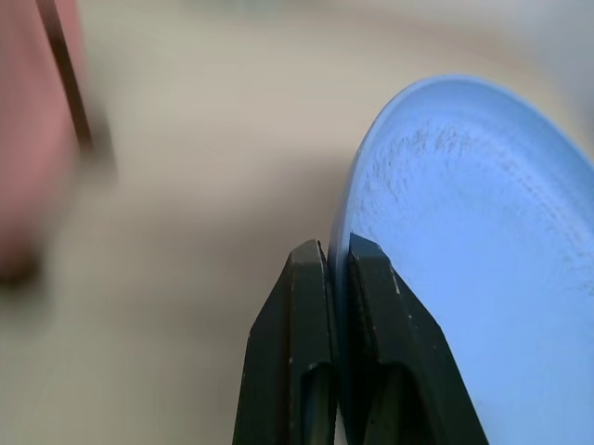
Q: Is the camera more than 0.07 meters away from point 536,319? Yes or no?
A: Yes.
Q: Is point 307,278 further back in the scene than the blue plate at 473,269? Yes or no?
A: No.
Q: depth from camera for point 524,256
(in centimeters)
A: About 16.7 centimeters.
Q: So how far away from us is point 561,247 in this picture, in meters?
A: About 0.183 meters.
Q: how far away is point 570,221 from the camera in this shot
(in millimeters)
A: About 191 millimeters.
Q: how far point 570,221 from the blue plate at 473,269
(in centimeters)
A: About 9.2 centimeters.
